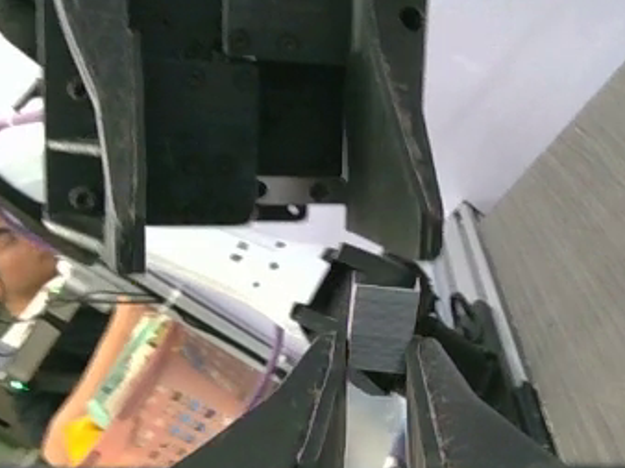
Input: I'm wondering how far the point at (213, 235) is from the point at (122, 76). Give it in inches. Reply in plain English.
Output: Best guess: 14 inches.
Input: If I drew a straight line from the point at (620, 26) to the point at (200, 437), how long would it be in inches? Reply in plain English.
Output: Looks like 27 inches.
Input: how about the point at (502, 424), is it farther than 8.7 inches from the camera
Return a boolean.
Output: False
